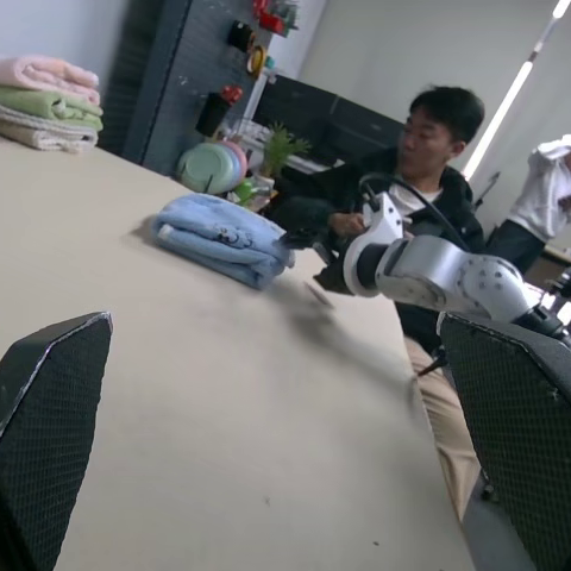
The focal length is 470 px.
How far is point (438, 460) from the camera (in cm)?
32.7
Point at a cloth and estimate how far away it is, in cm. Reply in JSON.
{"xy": [26, 71], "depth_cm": 66.9}
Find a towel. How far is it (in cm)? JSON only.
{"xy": [206, 228], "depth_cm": 51.4}
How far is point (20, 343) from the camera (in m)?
0.08
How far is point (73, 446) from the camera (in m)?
0.08
